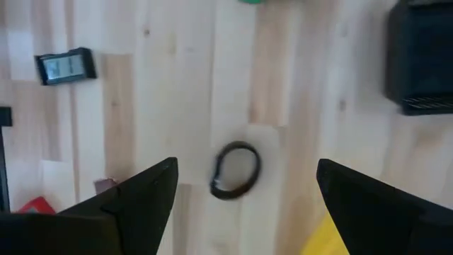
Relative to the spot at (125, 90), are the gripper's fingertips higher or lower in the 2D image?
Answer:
lower
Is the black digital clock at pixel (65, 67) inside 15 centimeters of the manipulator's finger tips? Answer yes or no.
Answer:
no
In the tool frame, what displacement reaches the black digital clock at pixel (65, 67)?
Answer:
19.9 centimeters left, 2.9 centimeters up, 17.7 centimeters forward
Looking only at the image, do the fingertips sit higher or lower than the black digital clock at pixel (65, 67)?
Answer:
lower
